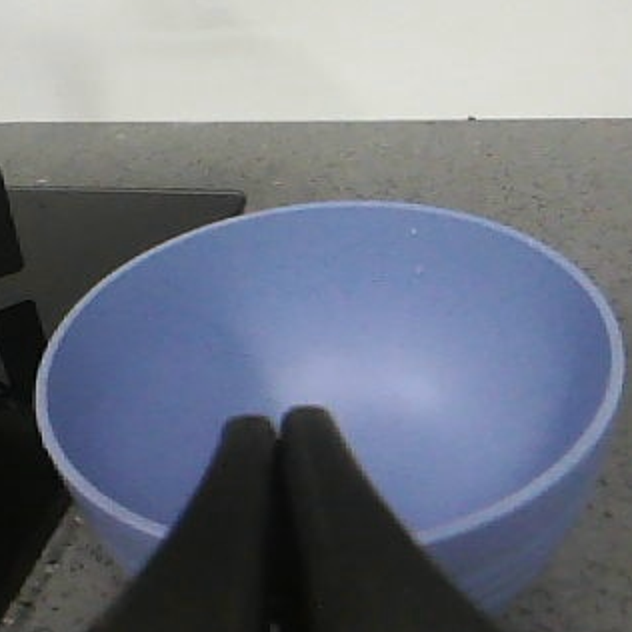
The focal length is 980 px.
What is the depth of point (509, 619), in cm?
25.8
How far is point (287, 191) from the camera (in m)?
0.498
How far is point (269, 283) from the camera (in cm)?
31.3
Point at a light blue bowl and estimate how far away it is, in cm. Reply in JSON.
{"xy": [337, 381], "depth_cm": 31.4}
